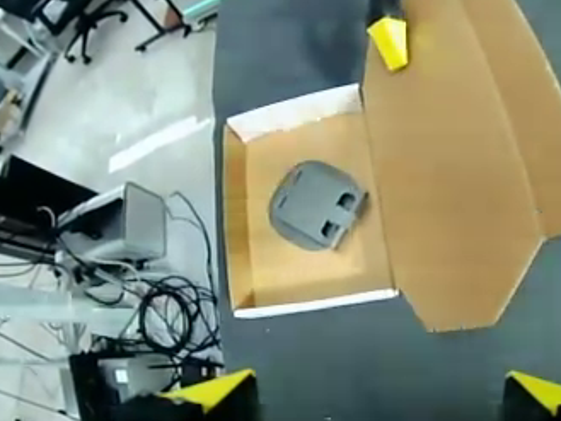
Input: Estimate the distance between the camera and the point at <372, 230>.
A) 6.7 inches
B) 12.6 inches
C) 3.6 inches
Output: B)
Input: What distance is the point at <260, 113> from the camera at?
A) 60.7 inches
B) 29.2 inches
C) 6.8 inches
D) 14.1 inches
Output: D)
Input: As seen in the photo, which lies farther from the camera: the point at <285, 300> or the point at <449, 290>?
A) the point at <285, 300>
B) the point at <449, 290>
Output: A)
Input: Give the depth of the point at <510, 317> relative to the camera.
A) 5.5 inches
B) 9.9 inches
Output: B)
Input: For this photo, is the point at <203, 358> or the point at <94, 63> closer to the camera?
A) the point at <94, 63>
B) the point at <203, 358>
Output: B)
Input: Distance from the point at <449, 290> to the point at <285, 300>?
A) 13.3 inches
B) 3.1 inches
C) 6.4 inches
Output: C)
